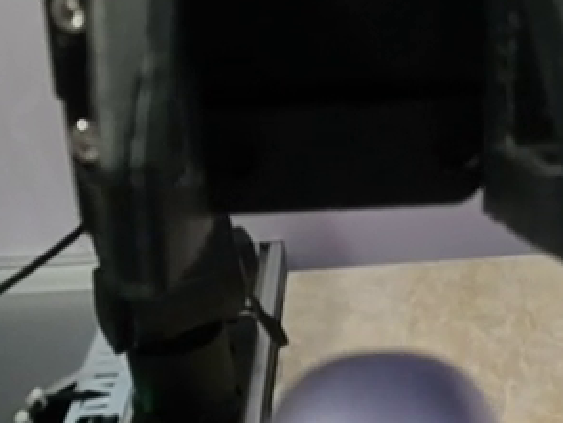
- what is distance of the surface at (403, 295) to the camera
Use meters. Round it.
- 0.71 m
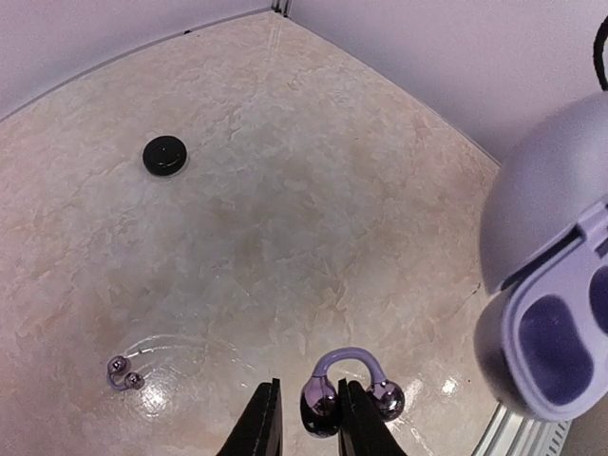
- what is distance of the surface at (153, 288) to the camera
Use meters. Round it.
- 0.28 m
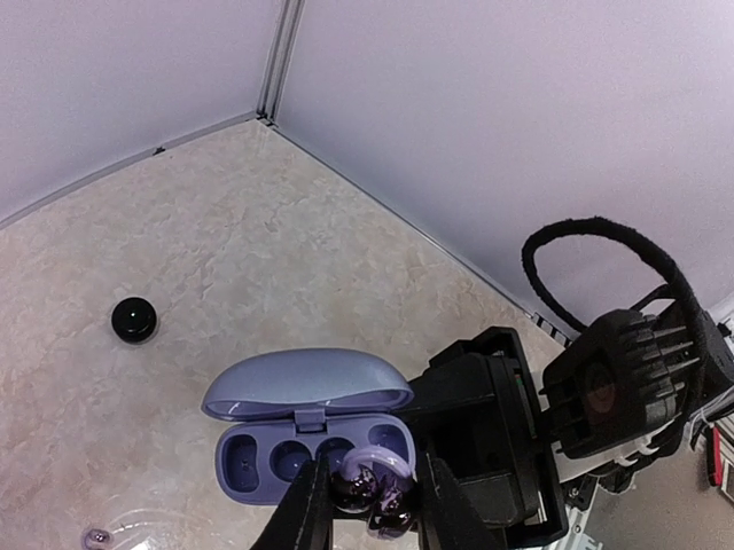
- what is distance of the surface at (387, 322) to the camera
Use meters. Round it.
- 0.49 m
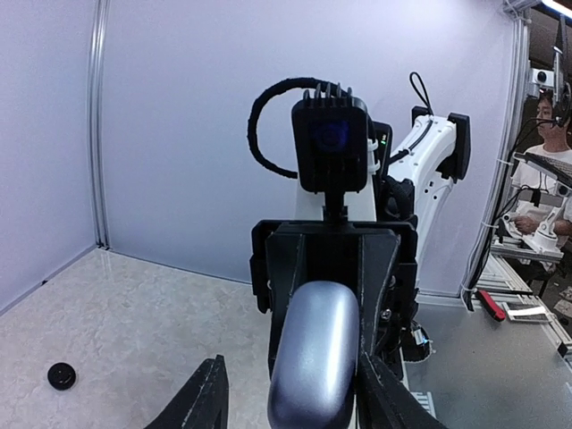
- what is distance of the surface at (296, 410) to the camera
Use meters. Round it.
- 0.08 m
